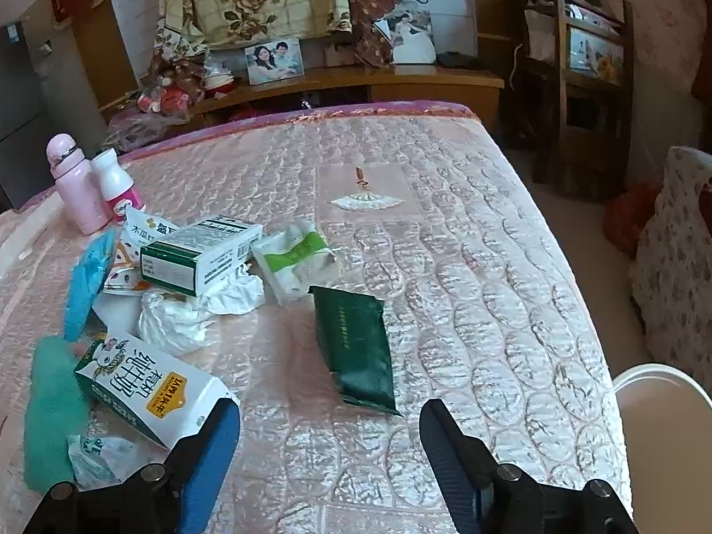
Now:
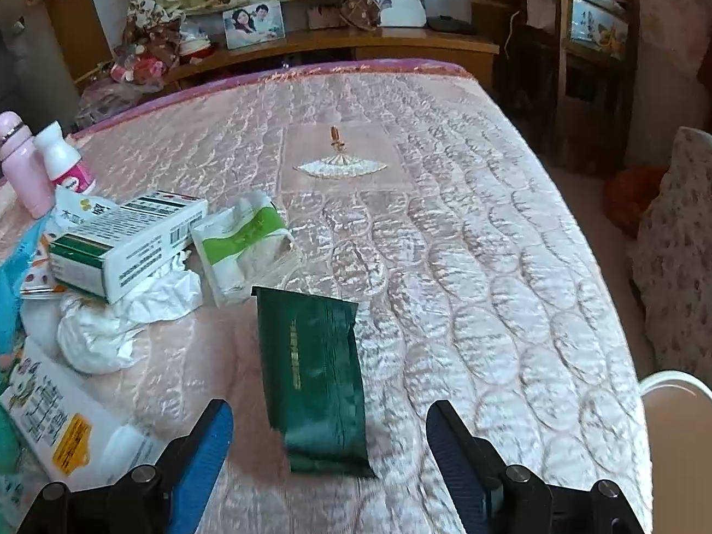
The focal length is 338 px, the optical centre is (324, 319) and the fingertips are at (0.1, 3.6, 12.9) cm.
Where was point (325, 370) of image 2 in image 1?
[364, 338]
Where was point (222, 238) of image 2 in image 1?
[278, 254]
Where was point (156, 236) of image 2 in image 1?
[229, 249]
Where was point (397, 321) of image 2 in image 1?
[413, 313]
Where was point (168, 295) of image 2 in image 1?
[240, 294]
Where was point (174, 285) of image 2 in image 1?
[245, 286]
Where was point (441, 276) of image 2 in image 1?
[445, 282]
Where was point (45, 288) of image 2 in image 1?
[126, 285]
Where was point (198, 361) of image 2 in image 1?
[262, 343]
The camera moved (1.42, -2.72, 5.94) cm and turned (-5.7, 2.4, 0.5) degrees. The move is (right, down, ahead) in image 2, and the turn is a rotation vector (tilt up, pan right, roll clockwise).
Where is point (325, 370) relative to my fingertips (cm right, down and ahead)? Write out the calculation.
Match in image 1: (364, 338)
Lens distortion: small
Without the rotation = (364, 338) rotated by (5.7, -2.4, -0.5) degrees = (350, 304)
Disparity in y = 304 - 370 = -66 px
Pixels from centre = 304 - 319 = -15 px
Depth = (focal length * move down - pixels from centre * move ahead) / disparity = (338 * (-2.72) - (-15) * 5.94) / (-66) = (-919.36 - (-89.1)) / (-66) = -830.26 / (-66) = 12.6 cm
Right of the camera = (x - centre x) * depth / focal length = (325 - 324) * 12.6 / 338 = 0.0 cm
Down from the camera = (y - centre y) * depth / focal length = (370 - 319) * 12.6 / 338 = 1.9 cm
Offset = (right, down, depth) - fingertips = (0.0, 1.9, 12.6) - (0.1, 3.6, 12.9) = (-0.1, -1.7, -0.3) cm
Between the fingers? maybe
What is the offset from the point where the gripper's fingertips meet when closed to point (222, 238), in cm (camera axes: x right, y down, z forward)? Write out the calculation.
Match in image 1: (278, 254)
Lens distortion: too large to triangulate
Depth ≈ 18.8 cm
Right of the camera ≈ -6.0 cm
Down from the camera ≈ -4.8 cm
Offset = (right, down, depth) - fingertips = (-6.0, -4.8, 18.8) - (0.1, 3.6, 12.9) = (-6.1, -8.4, 5.9) cm
Between the fingers? no
